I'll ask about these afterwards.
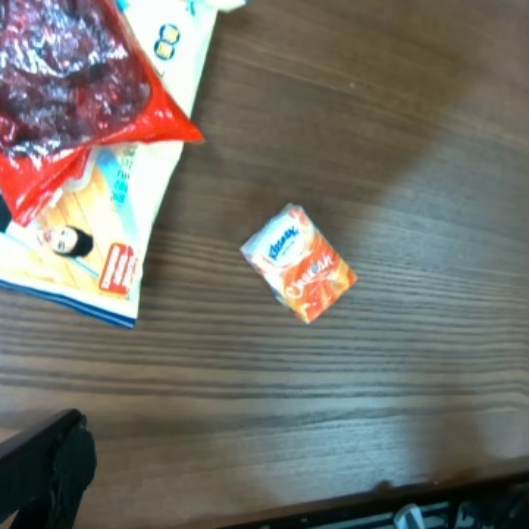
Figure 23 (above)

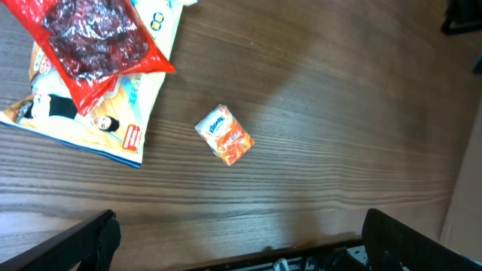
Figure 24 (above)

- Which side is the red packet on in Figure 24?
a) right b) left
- b
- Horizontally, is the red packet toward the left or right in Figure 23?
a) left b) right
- a
